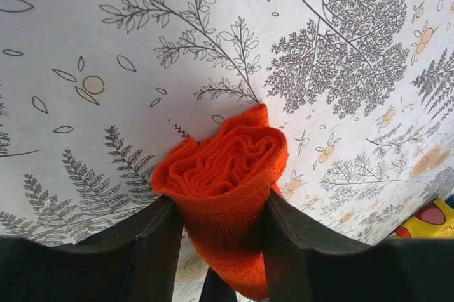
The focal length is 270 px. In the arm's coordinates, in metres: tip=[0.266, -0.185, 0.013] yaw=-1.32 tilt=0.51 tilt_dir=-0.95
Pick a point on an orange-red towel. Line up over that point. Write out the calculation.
Orange-red towel: at (217, 175)
Going straight down, the gripper lands at: (220, 188)
Offset right in the image ≈ -0.006 m
Offset up in the image ≈ 0.019 m
Image right, in the arm's axes = (cos(yaw), sin(yaw)) = (cos(-1.32), sin(-1.32)) = (0.248, -0.969)
Image up, in the arm's axes = (-sin(yaw), cos(yaw)) = (0.969, 0.248)
Move = offset right × image right + offset up × image up = -0.006 × (0.248, -0.969) + 0.019 × (0.969, 0.248) = (0.017, 0.011) m
Target = tip + move = (0.266, -0.185) + (0.017, 0.011) = (0.283, -0.174) m
Length of the move = √(0.017² + 0.011²) = 0.02025 m
Lined up before moving (within 0.02 m)? 0.02025 ≥ 0.02, so no
